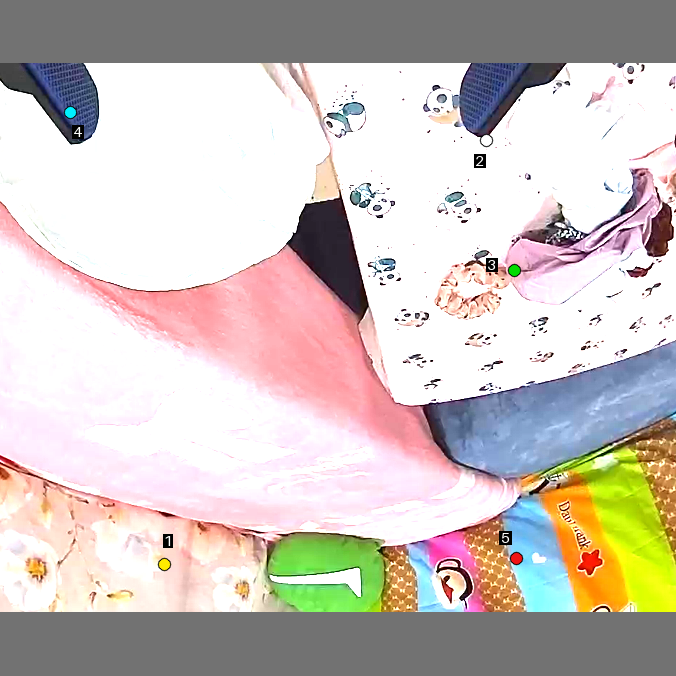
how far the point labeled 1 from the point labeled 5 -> About 88 centimeters.
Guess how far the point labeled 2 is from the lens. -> About 28 centimeters.
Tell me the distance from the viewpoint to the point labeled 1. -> About 96 centimeters.
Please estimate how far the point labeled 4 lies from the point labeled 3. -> About 35 centimeters.
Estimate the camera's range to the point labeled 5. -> About 100 centimeters.
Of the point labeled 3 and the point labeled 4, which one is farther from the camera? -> The point labeled 3.
